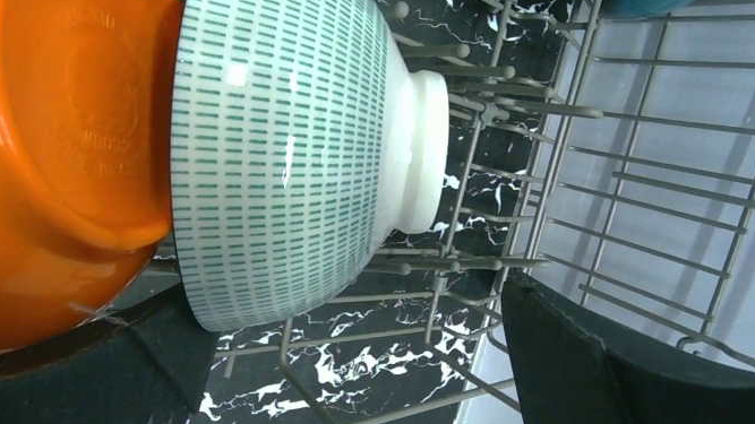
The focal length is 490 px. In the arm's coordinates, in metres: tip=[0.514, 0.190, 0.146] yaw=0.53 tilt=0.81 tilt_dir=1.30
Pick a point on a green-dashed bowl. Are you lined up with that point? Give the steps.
Green-dashed bowl: pixel (285, 138)
Going straight down, the gripper lands at: (214, 190)
Gap right in the picture ≈ -0.033 m (as if seen from straight overhead; perspective puts the point's pixel right of the landing spot)
Gap up in the picture ≈ 0.049 m
Picture right, in the arm's axes = (cos(yaw), sin(yaw)) = (cos(0.53), sin(0.53)) = (0.863, 0.506)
Picture up, in the arm's axes = (-sin(yaw), cos(yaw)) = (-0.506, 0.863)
Move = gap right × picture right + gap up × picture up = -0.033 × (0.863, 0.506) + 0.049 × (-0.506, 0.863) = (-0.053, 0.026) m
Goal = tip + move = (0.514, 0.190) + (-0.053, 0.026) = (0.461, 0.216) m
Distance to move = √((-0.053)² + 0.026²) = 0.059 m
Lined up (within 0.02 m)? 0.059 ≥ 0.02, so no
